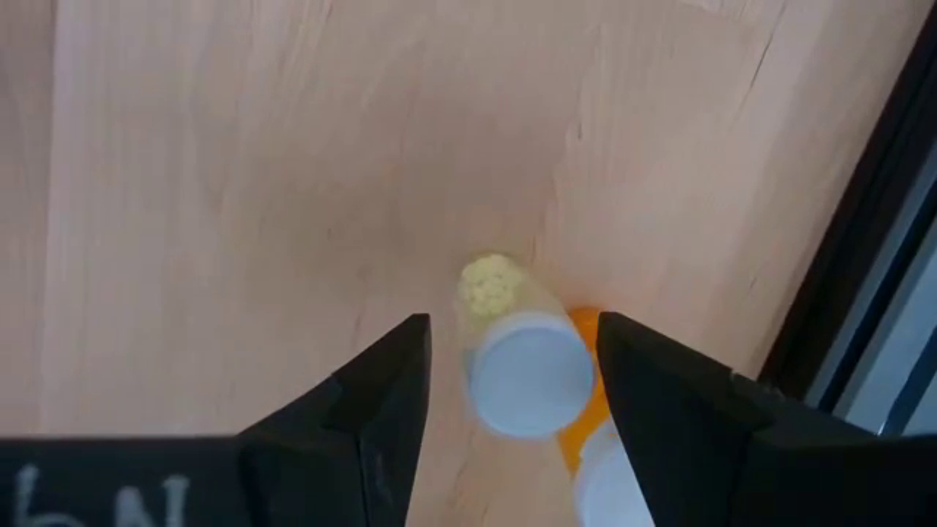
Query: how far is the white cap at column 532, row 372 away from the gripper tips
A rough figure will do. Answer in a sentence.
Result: The distance from the fingertips to the white cap at column 532, row 372 is 1 centimeter.
